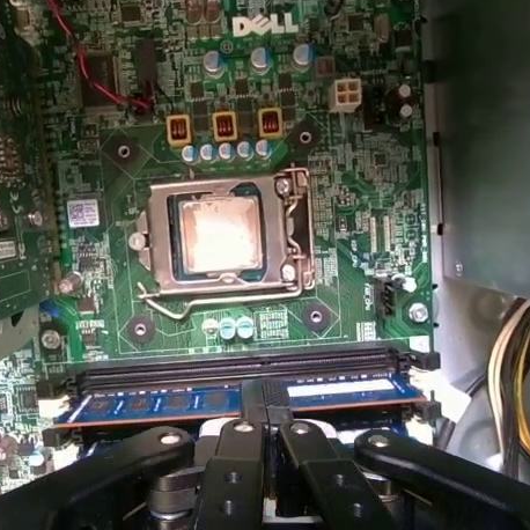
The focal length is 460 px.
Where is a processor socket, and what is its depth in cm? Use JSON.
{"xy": [213, 237], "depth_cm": 18.8}
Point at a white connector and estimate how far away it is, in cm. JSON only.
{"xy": [346, 93], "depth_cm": 17.4}
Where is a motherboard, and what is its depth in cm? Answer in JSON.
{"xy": [184, 168], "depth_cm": 18.8}
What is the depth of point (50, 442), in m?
0.182
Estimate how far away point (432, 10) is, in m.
0.187
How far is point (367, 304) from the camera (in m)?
0.195
